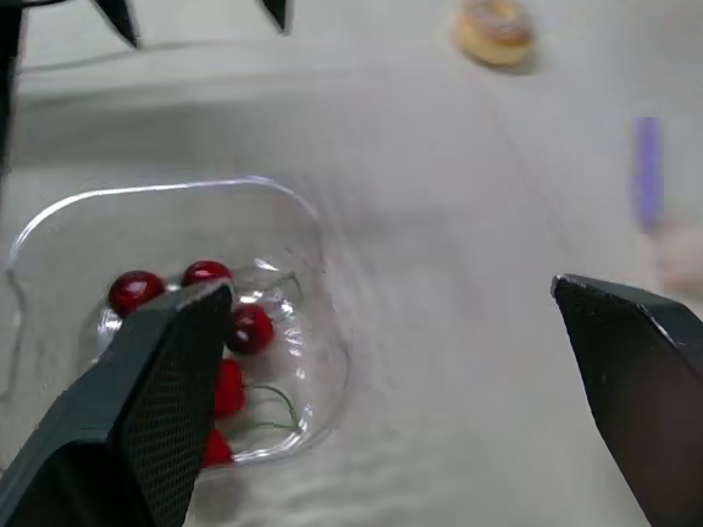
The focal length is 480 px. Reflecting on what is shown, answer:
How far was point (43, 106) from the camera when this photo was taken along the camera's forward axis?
1.225 feet

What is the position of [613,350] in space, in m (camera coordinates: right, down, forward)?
(0.044, 0.015, 0.080)

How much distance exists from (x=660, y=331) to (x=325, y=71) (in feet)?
1.37

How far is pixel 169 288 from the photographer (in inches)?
11.91

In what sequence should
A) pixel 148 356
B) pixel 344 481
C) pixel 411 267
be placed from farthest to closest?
1. pixel 411 267
2. pixel 344 481
3. pixel 148 356

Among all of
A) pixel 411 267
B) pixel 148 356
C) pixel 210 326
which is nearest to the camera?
pixel 148 356

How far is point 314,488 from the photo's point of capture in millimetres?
254

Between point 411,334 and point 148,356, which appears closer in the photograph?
point 148,356

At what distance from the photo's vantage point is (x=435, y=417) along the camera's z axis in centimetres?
28.4

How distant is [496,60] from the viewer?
0.46 m

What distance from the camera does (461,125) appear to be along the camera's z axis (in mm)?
424

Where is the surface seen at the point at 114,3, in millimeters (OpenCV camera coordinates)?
(-123, -135, 245)

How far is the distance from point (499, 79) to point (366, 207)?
21.6 cm

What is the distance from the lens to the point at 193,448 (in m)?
0.08

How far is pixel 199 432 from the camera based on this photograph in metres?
0.08

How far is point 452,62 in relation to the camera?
46.7 cm

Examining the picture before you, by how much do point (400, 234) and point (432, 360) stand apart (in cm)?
9.8

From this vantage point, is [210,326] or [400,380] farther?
[400,380]

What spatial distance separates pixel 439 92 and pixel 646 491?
0.42 meters

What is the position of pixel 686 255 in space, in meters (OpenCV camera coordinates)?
(0.242, -0.006, 0.343)

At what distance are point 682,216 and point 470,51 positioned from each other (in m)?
0.24

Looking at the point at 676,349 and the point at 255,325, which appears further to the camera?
the point at 255,325

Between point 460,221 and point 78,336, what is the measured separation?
0.27m
